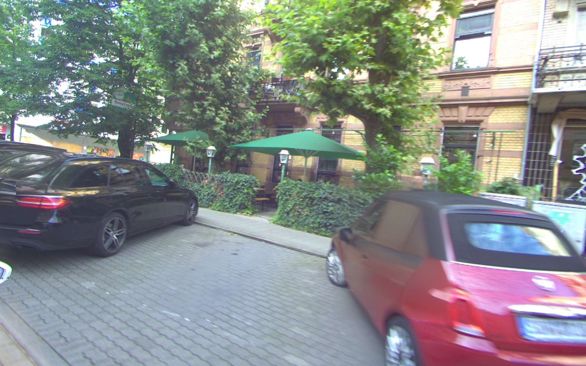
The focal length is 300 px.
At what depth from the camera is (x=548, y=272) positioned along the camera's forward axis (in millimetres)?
2017

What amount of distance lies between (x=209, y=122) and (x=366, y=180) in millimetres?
6882

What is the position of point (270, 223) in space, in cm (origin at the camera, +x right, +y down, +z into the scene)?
(-69, 88, 864)

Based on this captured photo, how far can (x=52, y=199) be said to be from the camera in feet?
12.2

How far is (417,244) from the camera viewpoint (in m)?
2.32

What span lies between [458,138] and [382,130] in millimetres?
4522

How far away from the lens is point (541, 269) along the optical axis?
202 centimetres

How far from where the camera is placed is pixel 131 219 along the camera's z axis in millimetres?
5120

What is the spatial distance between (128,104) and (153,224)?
10538mm

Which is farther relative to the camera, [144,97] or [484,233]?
[144,97]

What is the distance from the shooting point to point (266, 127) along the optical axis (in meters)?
14.3

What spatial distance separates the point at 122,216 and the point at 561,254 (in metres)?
5.39

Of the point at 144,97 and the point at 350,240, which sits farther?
the point at 144,97

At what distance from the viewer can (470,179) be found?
20.3 ft

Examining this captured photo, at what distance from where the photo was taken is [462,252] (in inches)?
83.1

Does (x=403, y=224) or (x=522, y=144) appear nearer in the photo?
(x=403, y=224)

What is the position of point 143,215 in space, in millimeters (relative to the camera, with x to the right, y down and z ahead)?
(-3716, 575, 7435)

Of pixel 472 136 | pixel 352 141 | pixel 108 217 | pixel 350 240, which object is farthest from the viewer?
pixel 352 141

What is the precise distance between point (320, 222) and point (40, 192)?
567 centimetres

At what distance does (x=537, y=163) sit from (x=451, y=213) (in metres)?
8.62

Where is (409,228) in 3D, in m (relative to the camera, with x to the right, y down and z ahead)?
(1.00, 0.31, 2.62)

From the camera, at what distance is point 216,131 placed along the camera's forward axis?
462 inches

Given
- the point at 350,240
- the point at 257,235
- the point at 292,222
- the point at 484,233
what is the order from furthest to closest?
the point at 292,222
the point at 257,235
the point at 350,240
the point at 484,233
